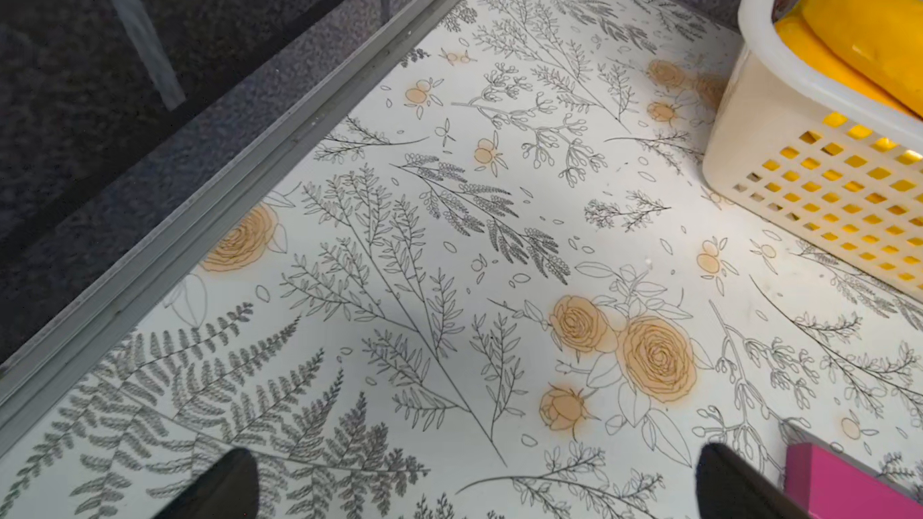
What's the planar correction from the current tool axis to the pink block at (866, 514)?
6.4 inches right, then 4.0 inches down
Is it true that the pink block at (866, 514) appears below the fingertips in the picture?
yes
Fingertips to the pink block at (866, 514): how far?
7.8 inches
